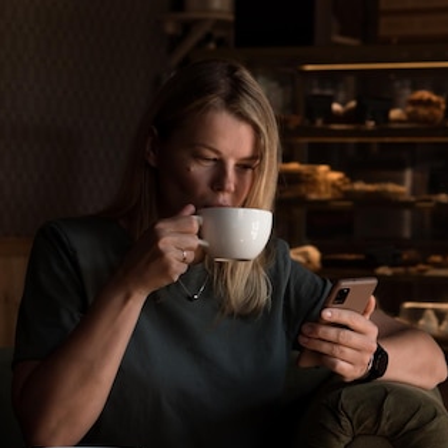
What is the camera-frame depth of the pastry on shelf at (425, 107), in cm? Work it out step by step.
Edges: (404, 107), (445, 107)
Physical size across the line of sight ≈ 14.4 cm
Size in the image = 445 - 404 = 41 px
Focal length ≈ 1490 px
Distance from the camera = focal length * physical size / size in the image = 1490 * 14.4 / 41 = 523.3 cm
